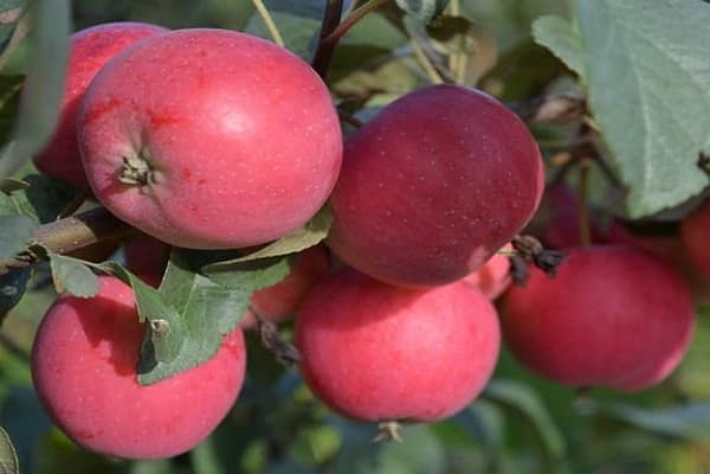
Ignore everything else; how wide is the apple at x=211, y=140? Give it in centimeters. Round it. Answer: about 6 cm
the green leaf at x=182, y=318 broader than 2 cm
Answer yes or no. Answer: yes
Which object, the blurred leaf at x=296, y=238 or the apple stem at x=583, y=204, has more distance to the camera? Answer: the apple stem
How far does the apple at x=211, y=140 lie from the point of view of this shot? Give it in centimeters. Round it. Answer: about 40 cm
